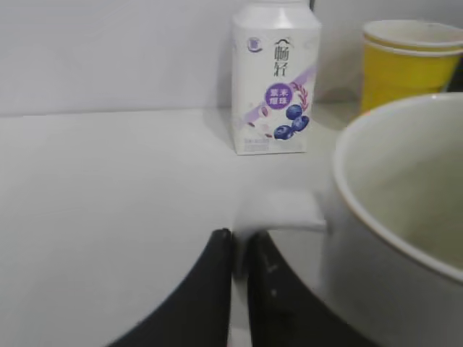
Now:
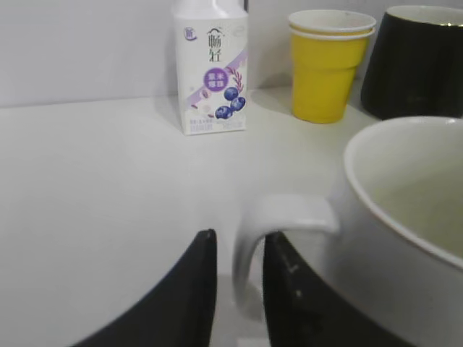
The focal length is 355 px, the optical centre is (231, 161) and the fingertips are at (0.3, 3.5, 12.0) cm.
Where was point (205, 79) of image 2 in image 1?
[267, 95]
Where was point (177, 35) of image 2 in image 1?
[239, 45]
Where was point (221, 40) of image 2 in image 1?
[289, 53]
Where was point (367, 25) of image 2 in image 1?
[454, 42]
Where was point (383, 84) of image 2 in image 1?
out of view
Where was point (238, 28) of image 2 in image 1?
[309, 40]
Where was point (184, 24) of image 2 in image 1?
[248, 34]
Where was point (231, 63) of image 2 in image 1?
[297, 79]
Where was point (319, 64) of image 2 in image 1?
[397, 83]
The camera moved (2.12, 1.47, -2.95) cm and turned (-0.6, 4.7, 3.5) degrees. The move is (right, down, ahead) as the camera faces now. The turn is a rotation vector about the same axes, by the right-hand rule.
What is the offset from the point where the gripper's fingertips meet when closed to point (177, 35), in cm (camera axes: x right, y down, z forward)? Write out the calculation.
Same point in image 1: (239, 45)
Lens distortion: small
Corrected for the turn = (239, 45) rotated by (0.6, -4.7, -3.5) degrees = (203, 41)
Shift in x = 203 - 177 = 26 px
Pixels from centre = 203 - 231 = -28 px
Depth = (focal length × move right - pixels from centre × move ahead) / shift = (355 × 2.12 - (-28) × (-2.95)) / 26 = (752.6 - 82.6) / 26 = 670 / 26 = 25.8 cm
Right of the camera = (x - centre x) × depth / focal length = (177 - 231) × 25.8 / 355 = -3.9 cm
Down from the camera = (y - centre y) × depth / focal length = (35 - 161) × 25.8 / 355 = -9.2 cm
From the fingertips = (right, down, depth) - fingertips = (-3.9, -9.2, 25.8) - (0.3, 3.5, 12.0) = (-4.2, -12.7, 13.8) cm
Between the fingers? no
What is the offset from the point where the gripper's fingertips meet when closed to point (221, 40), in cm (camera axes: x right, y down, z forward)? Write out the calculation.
Same point in image 1: (289, 53)
Lens distortion: small
Corrected for the turn = (289, 53) rotated by (0.6, -4.7, -3.5) degrees = (253, 48)
Shift in x = 253 - 221 = 32 px
Pixels from centre = 253 - 231 = 22 px
Depth = (focal length × move right - pixels from centre × move ahead) / shift = (355 × 2.12 - 22 × (-2.95)) / 32 = (752.6 - (-64.9)) / 32 = 817.5 / 32 = 25.5 cm
Right of the camera = (x - centre x) × depth / focal length = (221 - 231) × 25.5 / 355 = -0.7 cm
Down from the camera = (y - centre y) × depth / focal length = (40 - 161) × 25.5 / 355 = -8.7 cm
From the fingertips = (right, down, depth) - fingertips = (-0.7, -8.7, 25.5) - (0.3, 3.5, 12.0) = (-1.0, -12.2, 13.5) cm
Between the fingers? no
